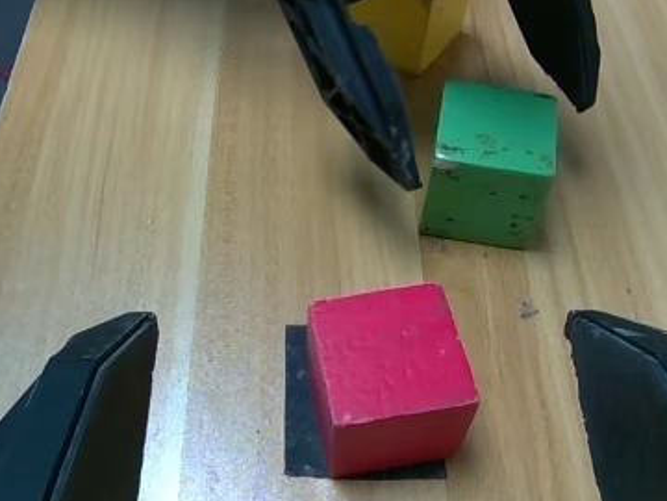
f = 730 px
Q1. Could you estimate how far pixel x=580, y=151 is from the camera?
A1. Close to 0.310 m.

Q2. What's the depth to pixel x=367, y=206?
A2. Its depth is about 0.288 m.

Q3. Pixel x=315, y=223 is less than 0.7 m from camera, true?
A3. Yes

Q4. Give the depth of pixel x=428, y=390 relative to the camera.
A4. Approximately 0.197 m.

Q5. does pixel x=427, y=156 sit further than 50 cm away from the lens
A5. No

